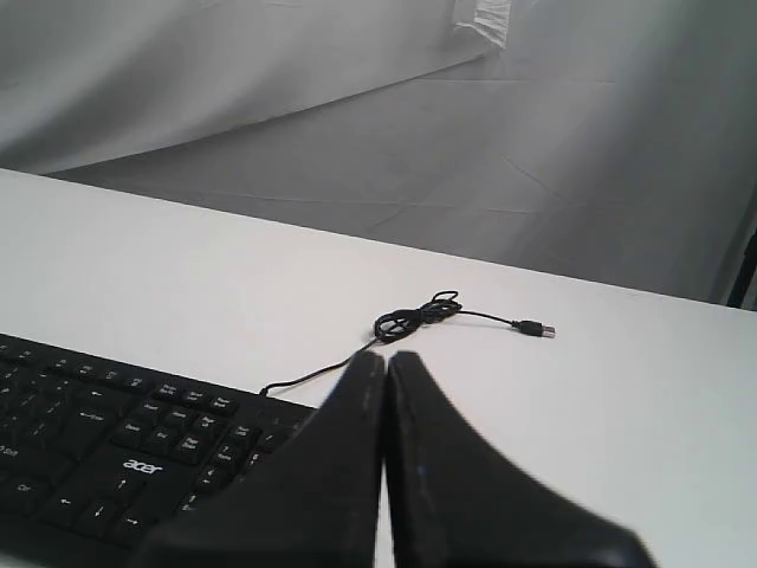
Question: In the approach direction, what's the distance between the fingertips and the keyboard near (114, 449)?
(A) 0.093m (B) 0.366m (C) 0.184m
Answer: C

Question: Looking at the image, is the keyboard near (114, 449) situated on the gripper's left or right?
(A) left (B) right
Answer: A

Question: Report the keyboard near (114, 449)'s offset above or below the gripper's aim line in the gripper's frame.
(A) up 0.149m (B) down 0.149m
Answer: B

